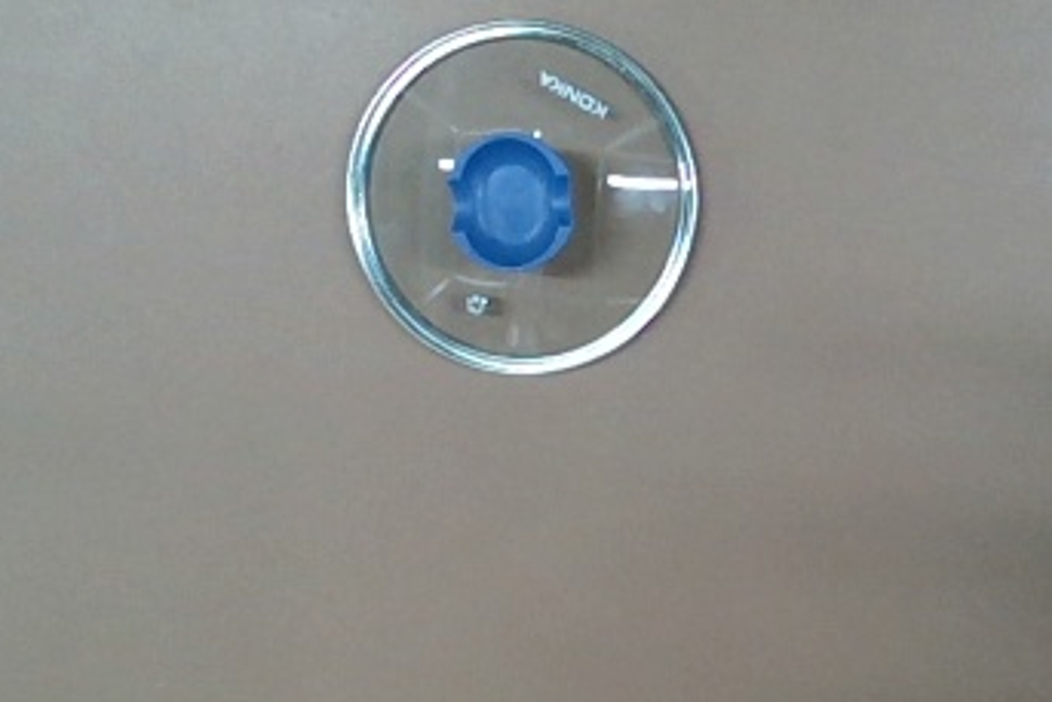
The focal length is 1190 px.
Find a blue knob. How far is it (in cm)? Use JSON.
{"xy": [510, 179], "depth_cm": 53.6}
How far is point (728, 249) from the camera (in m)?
0.594
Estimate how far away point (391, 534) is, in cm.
62.8
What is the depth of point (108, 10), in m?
0.578
